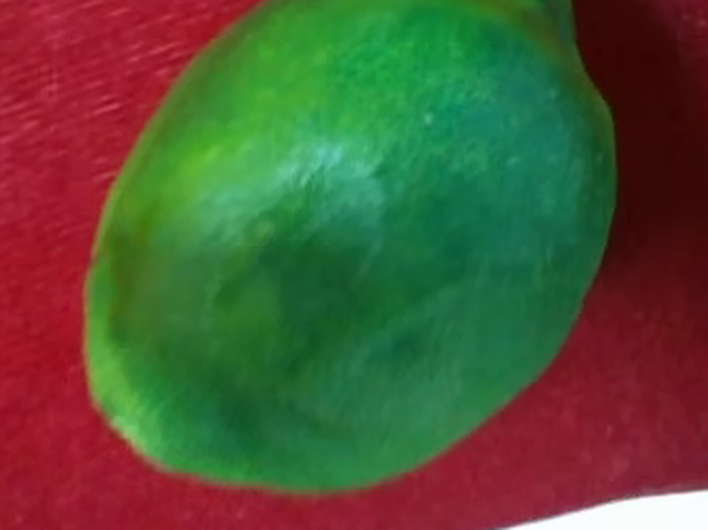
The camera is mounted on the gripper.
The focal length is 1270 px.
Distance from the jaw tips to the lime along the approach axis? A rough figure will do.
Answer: 4 cm
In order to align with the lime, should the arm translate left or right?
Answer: right
